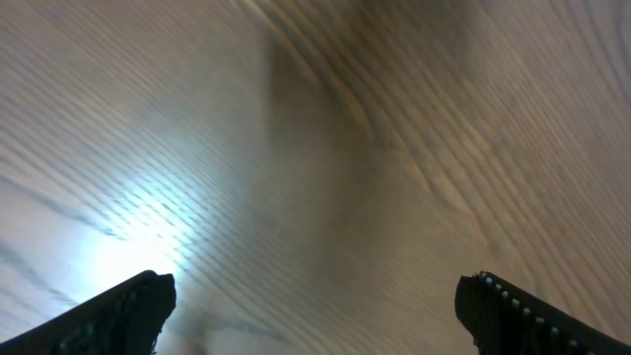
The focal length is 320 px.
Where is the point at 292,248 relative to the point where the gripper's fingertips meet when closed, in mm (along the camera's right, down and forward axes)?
(-20, 25, 173)

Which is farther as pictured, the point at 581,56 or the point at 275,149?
the point at 581,56

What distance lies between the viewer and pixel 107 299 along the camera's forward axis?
0.241ft

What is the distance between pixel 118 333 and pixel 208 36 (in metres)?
0.20

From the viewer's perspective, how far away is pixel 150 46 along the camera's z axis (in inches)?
8.58

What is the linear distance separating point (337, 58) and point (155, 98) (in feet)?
0.45

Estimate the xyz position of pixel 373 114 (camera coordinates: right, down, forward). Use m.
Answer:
(0.045, -0.051, 0.260)

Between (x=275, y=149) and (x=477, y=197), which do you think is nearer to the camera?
(x=275, y=149)

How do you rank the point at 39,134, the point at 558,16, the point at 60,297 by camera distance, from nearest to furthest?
the point at 39,134
the point at 60,297
the point at 558,16

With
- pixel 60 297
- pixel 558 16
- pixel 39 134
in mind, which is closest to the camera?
pixel 39 134

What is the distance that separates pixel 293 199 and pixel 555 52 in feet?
0.88

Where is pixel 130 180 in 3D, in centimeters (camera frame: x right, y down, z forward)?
(-13.6, 0.2, 23.2)

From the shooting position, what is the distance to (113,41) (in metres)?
0.21

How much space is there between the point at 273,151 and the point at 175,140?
0.07 m

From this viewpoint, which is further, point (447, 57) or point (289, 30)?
point (447, 57)

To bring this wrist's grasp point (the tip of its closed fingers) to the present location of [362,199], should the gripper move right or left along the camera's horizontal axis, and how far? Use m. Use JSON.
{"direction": "right", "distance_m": 0.039}

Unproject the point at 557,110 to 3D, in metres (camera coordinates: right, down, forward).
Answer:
(0.224, -0.063, 0.296)

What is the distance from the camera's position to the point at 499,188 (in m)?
0.30

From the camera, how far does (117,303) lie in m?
0.07

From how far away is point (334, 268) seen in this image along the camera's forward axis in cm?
28.0

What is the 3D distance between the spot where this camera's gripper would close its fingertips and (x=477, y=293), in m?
0.05

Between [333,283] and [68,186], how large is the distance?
21.7 cm

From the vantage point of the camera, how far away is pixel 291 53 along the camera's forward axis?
23.8 centimetres

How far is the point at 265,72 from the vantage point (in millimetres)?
237

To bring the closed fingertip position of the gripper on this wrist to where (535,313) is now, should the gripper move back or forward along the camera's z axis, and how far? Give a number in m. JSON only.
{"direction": "back", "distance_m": 0.026}

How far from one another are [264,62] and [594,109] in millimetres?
313

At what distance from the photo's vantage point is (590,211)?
0.33 meters
